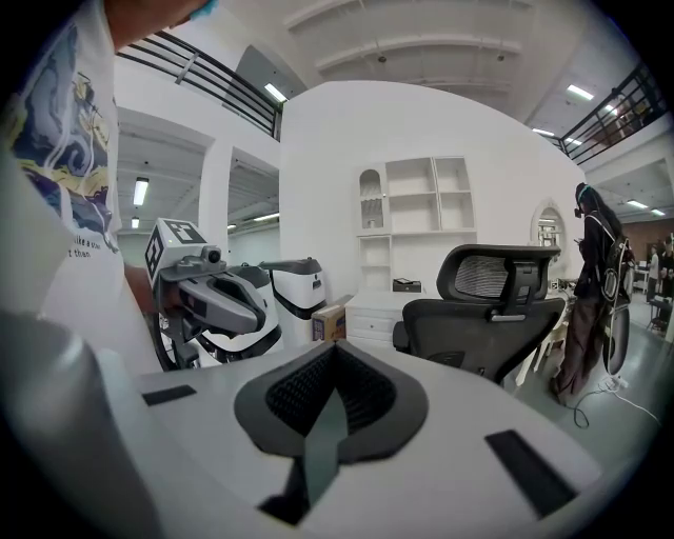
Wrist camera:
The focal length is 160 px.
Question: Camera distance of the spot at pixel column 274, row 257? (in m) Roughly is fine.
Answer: 4.6

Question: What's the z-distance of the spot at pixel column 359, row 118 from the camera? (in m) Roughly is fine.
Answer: 1.4

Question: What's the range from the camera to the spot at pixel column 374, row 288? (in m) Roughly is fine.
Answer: 1.5

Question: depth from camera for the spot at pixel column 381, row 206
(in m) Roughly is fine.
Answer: 1.3

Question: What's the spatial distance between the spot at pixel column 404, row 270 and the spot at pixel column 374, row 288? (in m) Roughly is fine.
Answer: 0.3

